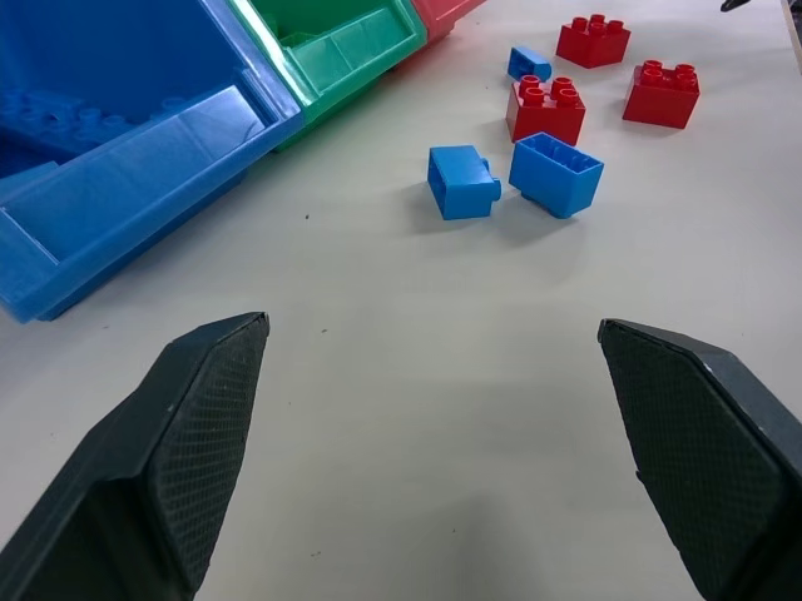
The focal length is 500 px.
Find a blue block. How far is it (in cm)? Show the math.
Location: (555, 175)
Opposite edges: (513, 154), (593, 197)
Apparent span = √((593 - 513)² + (197 - 154)²) = 91 px
Actual span ≈ 3.6 cm
Distance from the camera = focal length · actual span / apparent span = 500 · 3.6 / 91 = 19.8 cm
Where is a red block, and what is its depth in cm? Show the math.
Location: (664, 94)
Opposite edges: (630, 87), (697, 98)
Apparent span = √((697 - 630)² + (98 - 87)²) = 68 px
Actual span ≈ 3.3 cm
Distance from the camera = focal length · actual span / apparent span = 500 · 3.3 / 68 = 24.3 cm
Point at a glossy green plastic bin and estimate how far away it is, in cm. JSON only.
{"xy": [330, 46], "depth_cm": 22.2}
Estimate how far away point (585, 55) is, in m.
0.318
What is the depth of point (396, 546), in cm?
10.9
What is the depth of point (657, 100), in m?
0.253
